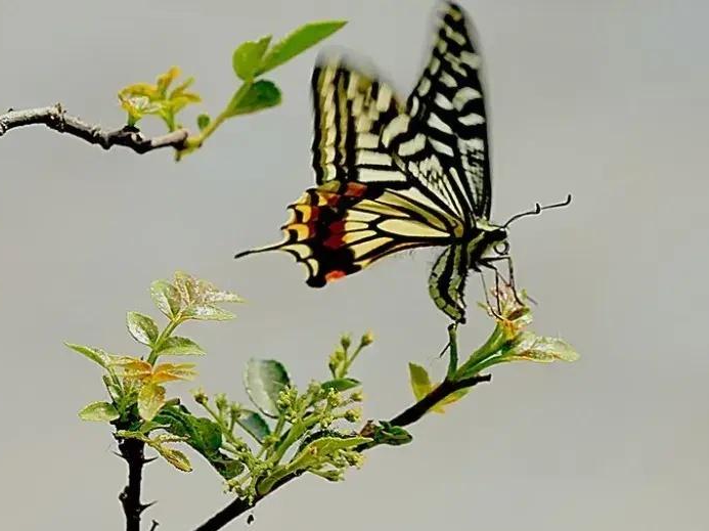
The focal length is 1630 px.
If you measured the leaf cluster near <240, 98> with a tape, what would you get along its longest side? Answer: About 2 in
